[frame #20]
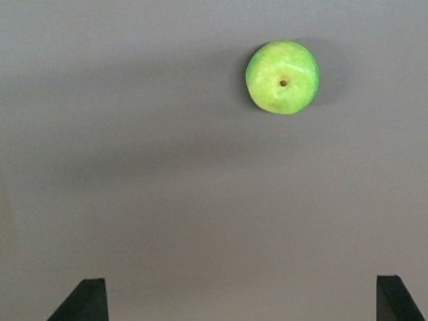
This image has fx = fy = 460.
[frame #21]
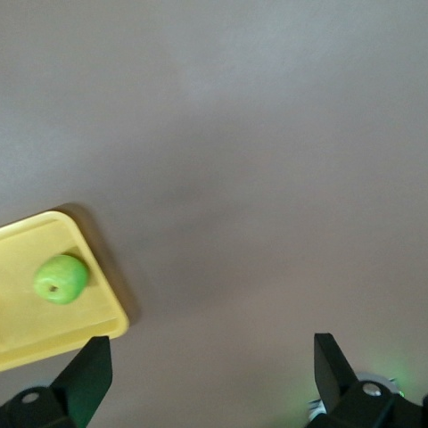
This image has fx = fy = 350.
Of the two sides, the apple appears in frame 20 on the right.
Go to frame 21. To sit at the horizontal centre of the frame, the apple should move right.
